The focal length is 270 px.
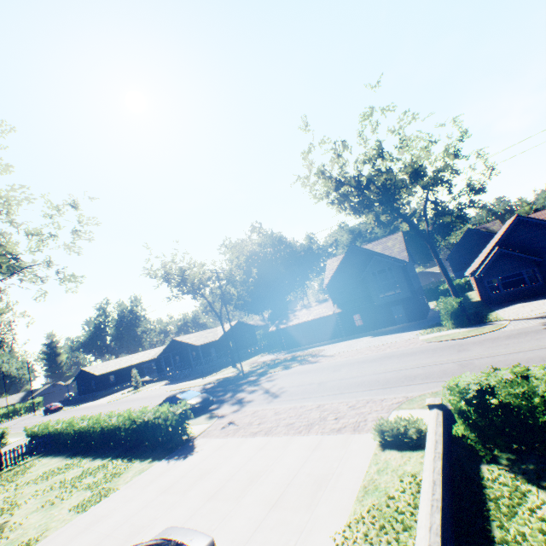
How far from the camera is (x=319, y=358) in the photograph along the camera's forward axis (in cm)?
2619

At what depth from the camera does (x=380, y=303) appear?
32.9 m

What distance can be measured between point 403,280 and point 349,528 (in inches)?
1150

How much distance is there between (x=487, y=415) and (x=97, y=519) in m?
12.6

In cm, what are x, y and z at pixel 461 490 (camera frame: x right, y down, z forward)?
(419, 483, 605)

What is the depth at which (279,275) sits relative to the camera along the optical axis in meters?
67.4

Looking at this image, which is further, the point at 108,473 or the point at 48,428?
the point at 48,428

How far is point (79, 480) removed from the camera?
13.4 m

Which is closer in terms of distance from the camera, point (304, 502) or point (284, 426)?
point (304, 502)

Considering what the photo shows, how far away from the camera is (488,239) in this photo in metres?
52.7

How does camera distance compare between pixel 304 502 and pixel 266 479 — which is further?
pixel 266 479

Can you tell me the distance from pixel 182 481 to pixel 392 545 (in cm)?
803

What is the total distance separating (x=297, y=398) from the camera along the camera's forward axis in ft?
52.7

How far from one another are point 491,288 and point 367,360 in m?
27.4

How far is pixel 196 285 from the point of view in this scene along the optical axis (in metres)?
38.4

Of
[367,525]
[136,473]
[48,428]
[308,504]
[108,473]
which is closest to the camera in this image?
[367,525]

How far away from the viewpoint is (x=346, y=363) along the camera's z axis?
2106cm

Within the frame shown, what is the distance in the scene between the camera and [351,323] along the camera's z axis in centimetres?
3591

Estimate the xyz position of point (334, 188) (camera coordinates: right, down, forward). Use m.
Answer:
(5.90, -8.09, 26.03)

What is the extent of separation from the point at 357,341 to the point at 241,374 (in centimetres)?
1335

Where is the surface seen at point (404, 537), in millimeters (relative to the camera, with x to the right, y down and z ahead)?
(2603, 5214, 5391)

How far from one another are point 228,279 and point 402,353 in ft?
93.6

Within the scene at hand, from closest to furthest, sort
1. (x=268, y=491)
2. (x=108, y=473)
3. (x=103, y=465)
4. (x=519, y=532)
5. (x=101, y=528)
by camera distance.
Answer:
(x=519, y=532) < (x=268, y=491) < (x=101, y=528) < (x=108, y=473) < (x=103, y=465)
